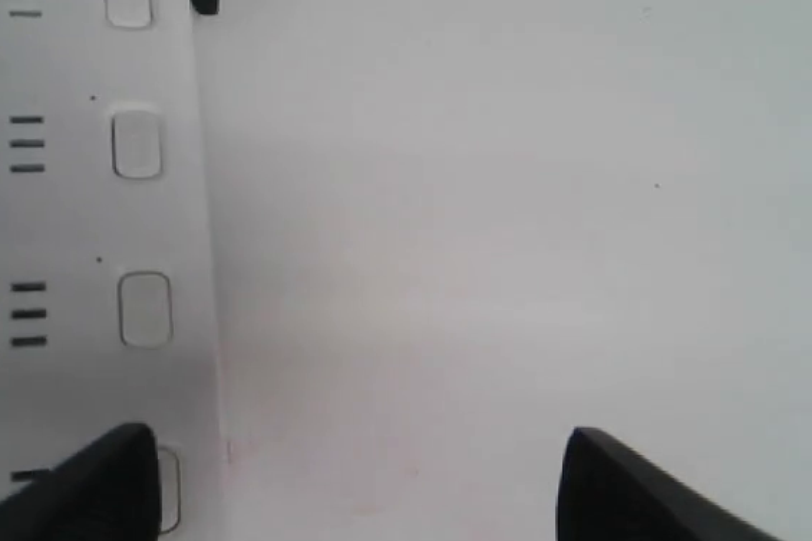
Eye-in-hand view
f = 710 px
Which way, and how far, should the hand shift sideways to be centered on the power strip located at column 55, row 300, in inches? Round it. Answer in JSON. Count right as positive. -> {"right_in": -3}
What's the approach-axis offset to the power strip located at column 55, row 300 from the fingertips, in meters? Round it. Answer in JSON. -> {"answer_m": 0.06}
